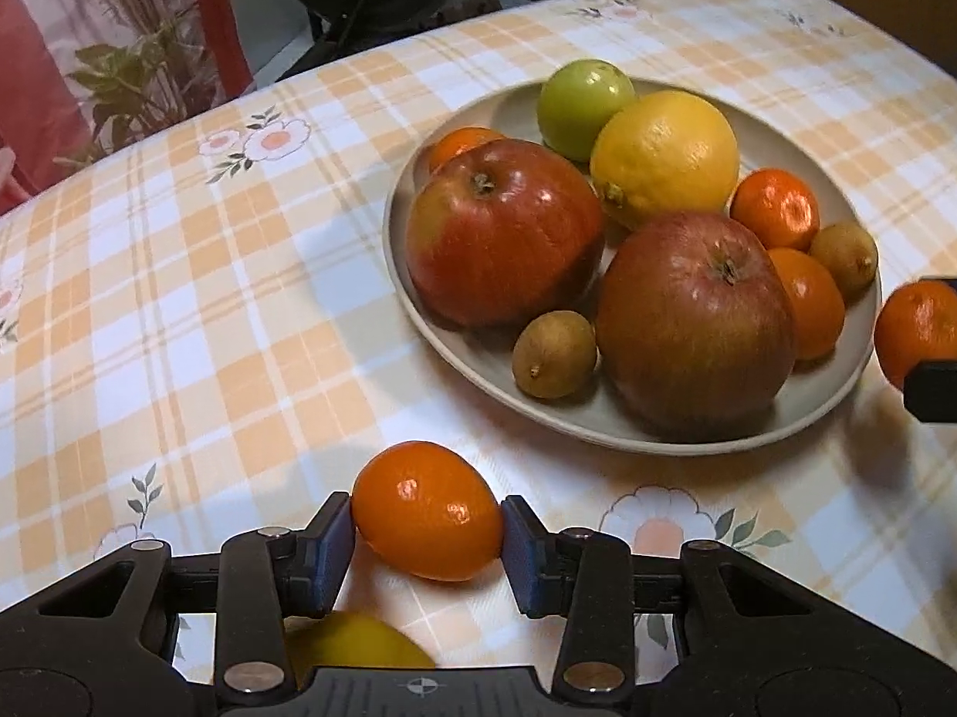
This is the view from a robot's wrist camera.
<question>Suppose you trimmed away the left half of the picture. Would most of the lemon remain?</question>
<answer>Yes</answer>
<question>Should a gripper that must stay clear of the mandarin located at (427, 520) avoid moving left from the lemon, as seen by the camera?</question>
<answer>Yes</answer>
